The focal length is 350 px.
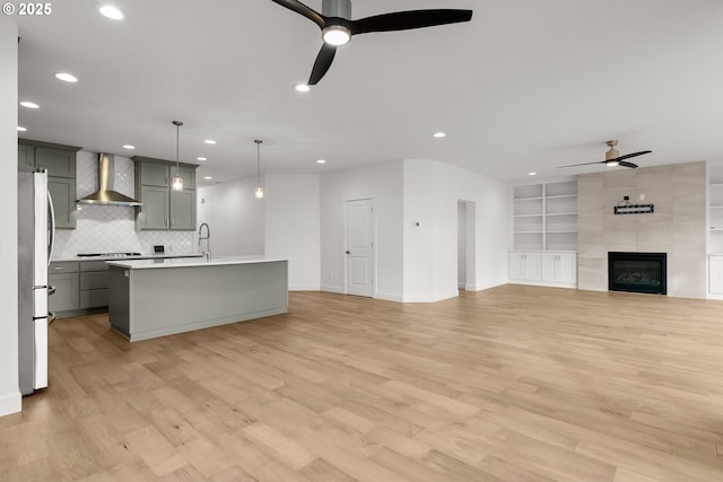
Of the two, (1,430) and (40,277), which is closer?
(1,430)

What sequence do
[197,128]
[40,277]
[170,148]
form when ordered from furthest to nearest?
[170,148], [197,128], [40,277]

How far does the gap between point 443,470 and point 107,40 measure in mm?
3762

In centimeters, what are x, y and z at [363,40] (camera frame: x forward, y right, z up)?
(272, 1, 156)

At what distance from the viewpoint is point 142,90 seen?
363 centimetres

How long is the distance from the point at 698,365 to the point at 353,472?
144 inches

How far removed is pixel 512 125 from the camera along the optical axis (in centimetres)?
479

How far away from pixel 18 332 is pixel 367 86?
3.63 meters

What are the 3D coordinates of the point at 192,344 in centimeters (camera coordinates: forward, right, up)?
(407, -196, -121)

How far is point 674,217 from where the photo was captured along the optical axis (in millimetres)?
7441

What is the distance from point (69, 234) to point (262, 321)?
12.6 feet

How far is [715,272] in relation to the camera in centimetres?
709

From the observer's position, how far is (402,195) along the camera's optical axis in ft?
22.5

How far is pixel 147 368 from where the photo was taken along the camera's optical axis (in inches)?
130

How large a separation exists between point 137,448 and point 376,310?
4260mm

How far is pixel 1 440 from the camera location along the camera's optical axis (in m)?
2.14

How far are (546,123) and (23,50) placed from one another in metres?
5.55

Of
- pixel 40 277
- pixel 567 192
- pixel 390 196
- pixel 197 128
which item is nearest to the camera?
pixel 40 277

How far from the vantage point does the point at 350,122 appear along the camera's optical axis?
4.67m

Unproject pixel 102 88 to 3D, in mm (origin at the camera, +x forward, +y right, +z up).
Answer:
(3578, -2648, 1558)

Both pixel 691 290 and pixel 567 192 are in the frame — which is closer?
pixel 691 290

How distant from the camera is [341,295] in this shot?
25.1ft

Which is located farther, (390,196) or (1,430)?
(390,196)
